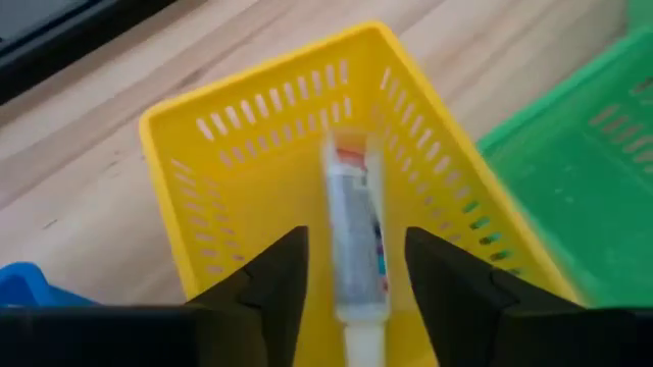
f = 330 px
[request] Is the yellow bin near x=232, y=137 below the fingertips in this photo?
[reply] no
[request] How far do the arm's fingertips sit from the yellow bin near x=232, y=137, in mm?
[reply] 86mm
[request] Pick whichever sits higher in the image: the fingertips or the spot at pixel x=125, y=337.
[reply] the fingertips
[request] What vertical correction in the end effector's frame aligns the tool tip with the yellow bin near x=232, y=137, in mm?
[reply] up by 24mm
